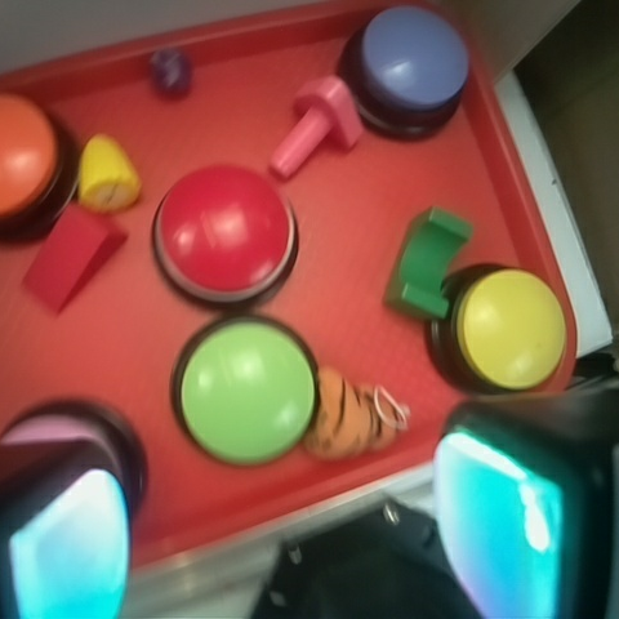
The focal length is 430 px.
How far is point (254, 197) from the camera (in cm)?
23.7
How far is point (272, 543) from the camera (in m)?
0.252
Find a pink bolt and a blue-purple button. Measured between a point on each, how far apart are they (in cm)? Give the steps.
Pink bolt: at (315, 120), depth: about 26.0 cm
Blue-purple button: at (413, 63), depth: about 25.9 cm
Offset across the image: about 7.2 cm
Depth offset = 26.0 - 25.9 = 0.1 cm
Straight-line distance = sqrt(offset across the image^2 + depth offset^2) = sqrt(7.2^2 + 0.1^2) = 7.2 cm
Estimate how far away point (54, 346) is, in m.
0.251
